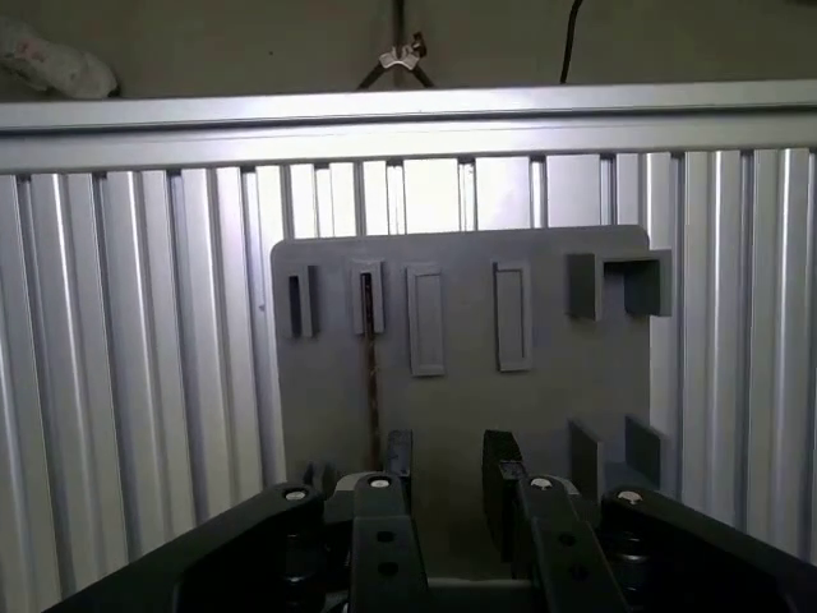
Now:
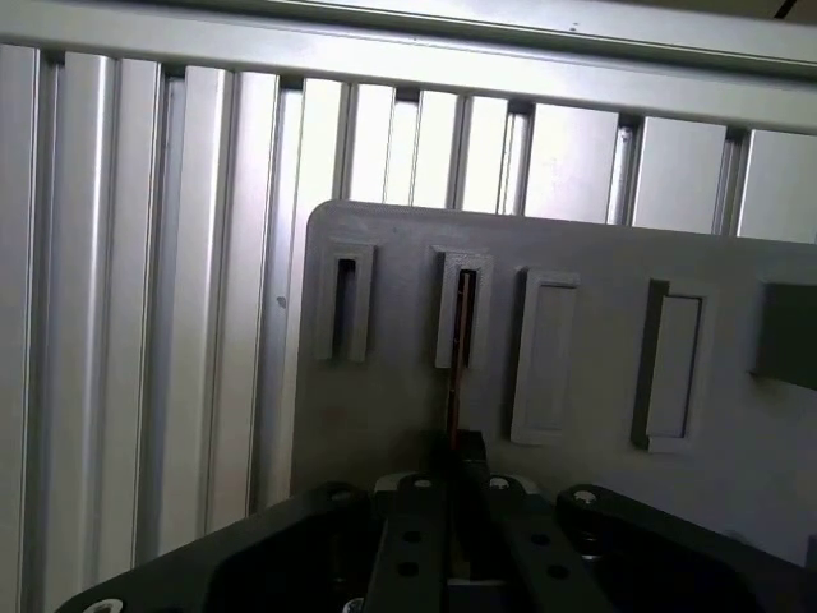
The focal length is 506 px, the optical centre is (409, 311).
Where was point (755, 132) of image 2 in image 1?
[548, 157]
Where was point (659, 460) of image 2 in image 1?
[514, 376]
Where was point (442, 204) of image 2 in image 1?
[353, 232]
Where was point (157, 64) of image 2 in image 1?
[163, 171]
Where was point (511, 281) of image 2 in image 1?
[399, 276]
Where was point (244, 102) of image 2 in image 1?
[220, 186]
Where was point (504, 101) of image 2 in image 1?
[383, 162]
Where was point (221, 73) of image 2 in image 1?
[203, 170]
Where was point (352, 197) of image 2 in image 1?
[296, 236]
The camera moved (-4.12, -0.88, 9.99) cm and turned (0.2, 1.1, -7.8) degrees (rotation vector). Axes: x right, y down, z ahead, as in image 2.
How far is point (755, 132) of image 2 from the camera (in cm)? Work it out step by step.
Same point in image 1: (548, 157)
Lens distortion: small
Corrected for the turn = (548, 157) rotated by (-0.2, -1.1, 7.8) degrees = (557, 179)
Parallax in x = 557 - 755 = -198 px
Pixels from centre = 557 - 409 = 148 px
Depth = (focal length * move right - pixels from centre * move ahead) / parallax = (506 * (-4.12) - 148 * 9.99) / (-198) = (-2084.72 - 1478.52) / (-198) = -3563.24 / (-198) = 18.0 cm
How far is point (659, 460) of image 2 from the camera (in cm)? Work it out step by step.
Same point in image 1: (514, 376)
Lens distortion: small
Corrected for the turn = (514, 376) rotated by (-0.2, -1.1, 7.8) degrees = (494, 391)
Parallax in x = 494 - 659 = -165 px
Pixels from centre = 494 - 409 = 85 px
Depth = (focal length * move right - pixels from centre * move ahead) / parallax = (506 * (-4.12) - 85 * 9.99) / (-165) = (-2084.72 - 849.15) / (-165) = -2933.87 / (-165) = 17.8 cm
